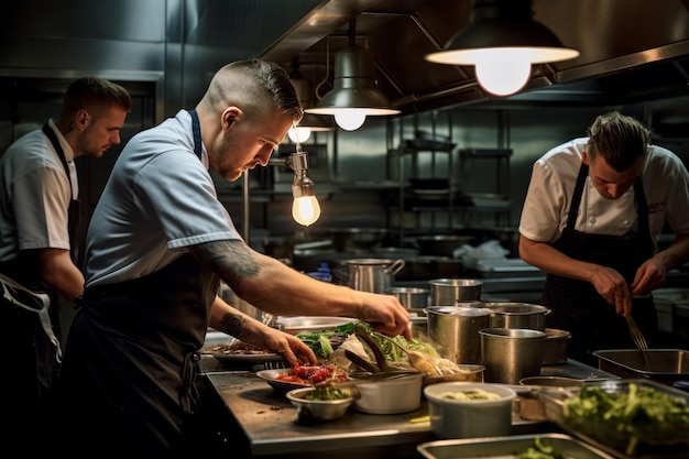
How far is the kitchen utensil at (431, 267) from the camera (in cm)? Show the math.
Opposite edges: (409, 267), (462, 267)
Real span ≈ 37.1 cm
Apparent span = 462 - 409 = 53 px
Focal length ≈ 820 px
Distance from the camera = focal length · real span / apparent span = 820 · 37.1 / 53 = 574.0 cm
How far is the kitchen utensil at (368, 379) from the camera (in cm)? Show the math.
Opposite edges: (314, 384), (422, 381)
Real span ≈ 29.1 cm
Apparent span = √((422 - 314)² + (384 - 381)²) = 108 px
Distance from the camera = focal length · real span / apparent span = 820 · 29.1 / 108 = 220.9 cm
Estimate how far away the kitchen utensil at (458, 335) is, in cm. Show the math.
Opposite edges: (427, 326), (489, 326)
Real span ≈ 20.0 cm
Apparent span = 489 - 427 = 62 px
Distance from the camera = focal length · real span / apparent span = 820 · 20.0 / 62 = 264.5 cm
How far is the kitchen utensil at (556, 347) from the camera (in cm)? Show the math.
Opposite edges: (555, 328), (555, 365)
Real span ≈ 12.4 cm
Apparent span = 365 - 328 = 37 px
Distance from the camera = focal length · real span / apparent span = 820 · 12.4 / 37 = 274.8 cm
